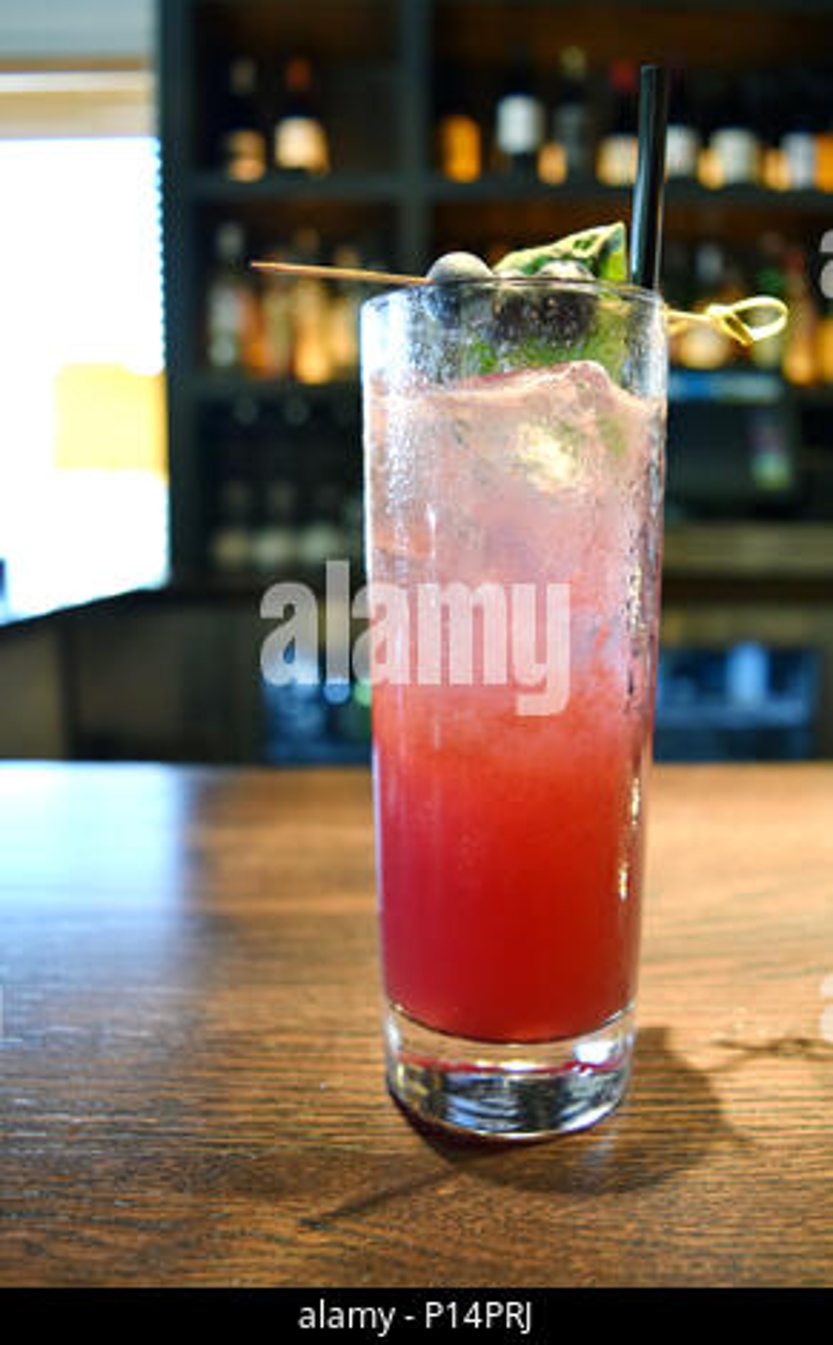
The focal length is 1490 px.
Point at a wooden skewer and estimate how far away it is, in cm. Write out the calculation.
Location: (676, 319)
Edge pixels: (253, 261), (785, 319)
Size in the image = sqrt((785 - 253)^2 + (319 - 261)^2) = 535 px
Physical size: about 10.5 cm
Depth = focal length * physical size / size in the image = 1490 * 10.5 / 535 = 29.2 cm
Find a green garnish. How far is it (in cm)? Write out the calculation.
Location: (579, 250)
Edge pixels: (499, 261), (625, 250)
Size in the image = sqrt((625 - 499)^2 + (261 - 250)^2) = 126 px
Physical size: about 2.4 cm
Depth = focal length * physical size / size in the image = 1490 * 2.4 / 126 = 28.4 cm
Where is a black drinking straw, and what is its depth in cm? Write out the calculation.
Location: (648, 178)
Edge pixels: (642, 287), (654, 67)
Size in the image = sqrt((654 - 642)^2 + (287 - 67)^2) = 220 px
Physical size: about 4.2 cm
Depth = focal length * physical size / size in the image = 1490 * 4.2 / 220 = 28.4 cm
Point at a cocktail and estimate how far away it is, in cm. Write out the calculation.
Location: (510, 685)
Edge pixels: (502, 1131), (528, 256)
Size in the image = sqrt((528 - 502)^2 + (1131 - 256)^2) = 875 px
Physical size: about 16.5 cm
Depth = focal length * physical size / size in the image = 1490 * 16.5 / 875 = 28.1 cm
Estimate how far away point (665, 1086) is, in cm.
28.2
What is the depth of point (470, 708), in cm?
28.1
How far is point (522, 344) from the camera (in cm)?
26.7
